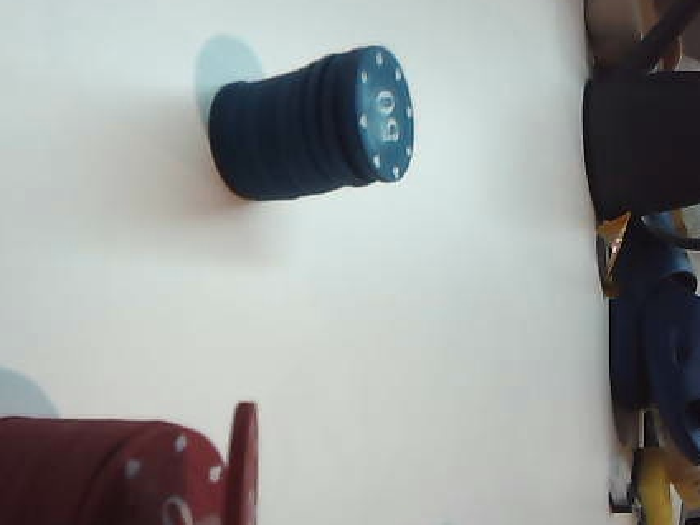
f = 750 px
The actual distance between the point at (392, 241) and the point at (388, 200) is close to 1.9 centimetres.
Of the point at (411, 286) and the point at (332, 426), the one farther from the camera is the point at (411, 286).
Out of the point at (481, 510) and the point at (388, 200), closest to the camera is the point at (388, 200).
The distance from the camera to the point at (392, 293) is 34.5 centimetres.
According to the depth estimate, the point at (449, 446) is 39.8 centimetres from the camera.
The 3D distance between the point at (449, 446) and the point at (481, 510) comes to 6.2 centimetres.
